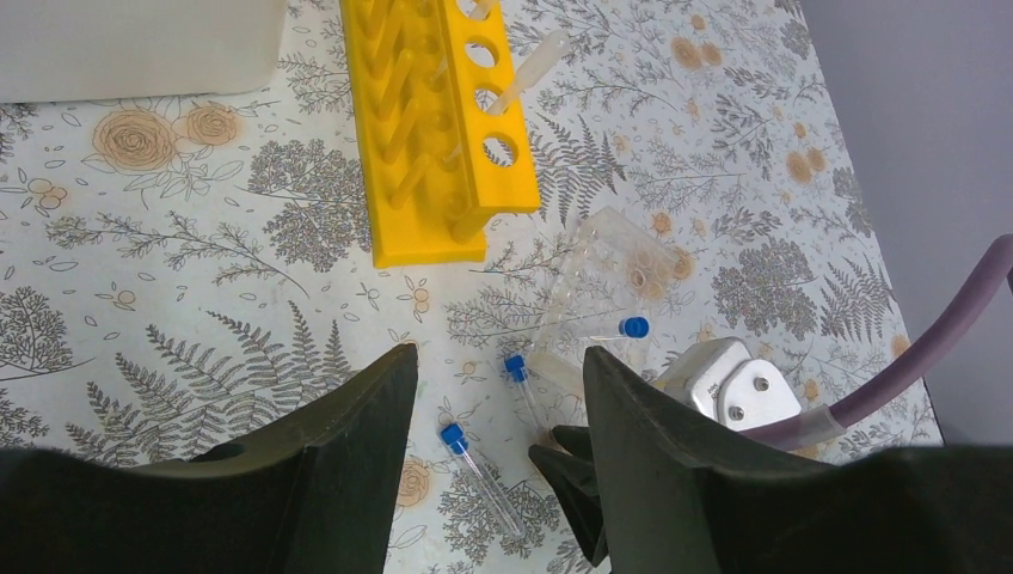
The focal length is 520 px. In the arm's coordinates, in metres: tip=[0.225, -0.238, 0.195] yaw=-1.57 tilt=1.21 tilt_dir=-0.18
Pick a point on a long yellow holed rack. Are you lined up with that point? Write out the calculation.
Long yellow holed rack: at (441, 188)
Where the gripper would land if lowered vertically: (370, 405)
Error right in the picture ≈ 0.033 m
Error up in the picture ≈ 0.147 m
Picture right, in the arm's axes = (cos(yaw), sin(yaw)) = (cos(-1.57), sin(-1.57)) = (0.001, -1.000)
Picture up, in the arm's axes = (-sin(yaw), cos(yaw)) = (1.000, 0.001)
Move = error right × picture right + error up × picture up = 0.033 × (0.001, -1.000) + 0.147 × (1.000, 0.001) = (0.147, -0.033) m
New position = tip + move = (0.225, -0.238) + (0.147, -0.033) = (0.372, -0.271) m
Distance to move = √(0.147² + (-0.033)²) = 0.151 m
Lined up (within 0.02 m)? 0.151 ≥ 0.02, so no
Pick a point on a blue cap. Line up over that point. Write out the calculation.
Blue cap: at (452, 433)
Where the gripper would land if lowered vertically: (370, 405)
Error right in the picture ≈ 0.050 m
Error up in the picture ≈ -0.016 m
Picture right, in the arm's axes = (cos(yaw), sin(yaw)) = (cos(-1.57), sin(-1.57)) = (0.001, -1.000)
Picture up, in the arm's axes = (-sin(yaw), cos(yaw)) = (1.000, 0.001)
Move = error right × picture right + error up × picture up = 0.050 × (0.001, -1.000) + (-0.016) × (1.000, 0.001) = (-0.016, -0.050) m
New position = tip + move = (0.225, -0.238) + (-0.016, -0.050) = (0.209, -0.288) m
Distance to move = √((-0.016)² + (-0.050)²) = 0.052 m
Lined up before moving (within 0.02 m)? 0.052 ≥ 0.02, so no
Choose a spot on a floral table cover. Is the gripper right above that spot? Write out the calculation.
Floral table cover: at (198, 301)
Where the gripper would land if lowered vertically: (370, 405)
Error right in the picture ≈ -0.100 m
Error up in the picture ≈ 0.053 m
Picture right, in the arm's axes = (cos(yaw), sin(yaw)) = (cos(-1.57), sin(-1.57)) = (0.001, -1.000)
Picture up, in the arm's axes = (-sin(yaw), cos(yaw)) = (1.000, 0.001)
Move = error right × picture right + error up × picture up = -0.100 × (0.001, -1.000) + 0.053 × (1.000, 0.001) = (0.053, 0.100) m
New position = tip + move = (0.225, -0.238) + (0.053, 0.100) = (0.278, -0.138) m
Distance to move = √(0.053² + 0.100²) = 0.113 m
Lined up (within 0.02 m)? 0.113 ≥ 0.02, so no
